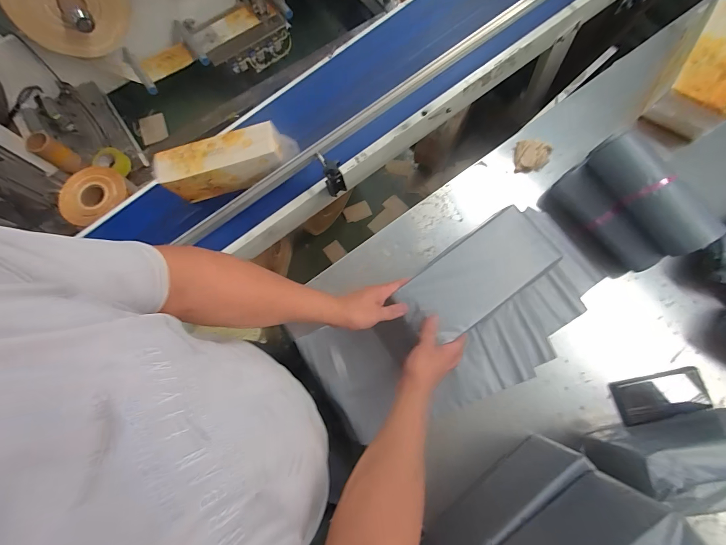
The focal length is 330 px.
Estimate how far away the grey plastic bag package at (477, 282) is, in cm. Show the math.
Edges: (408, 325), (538, 227)
Actual span ≈ 31.3 cm
Apparent span = √((538 − 408)² + (325 − 227)²) = 163 px
Depth = focal length × actual span / apparent span = 330 × 31.3 / 163 = 63.4 cm
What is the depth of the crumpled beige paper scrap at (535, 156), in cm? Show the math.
Edges: (513, 154), (551, 154)
Actual span ≈ 8.4 cm
Apparent span = 551 − 513 = 38 px
Depth = focal length × actual span / apparent span = 330 × 8.4 / 38 = 72.9 cm
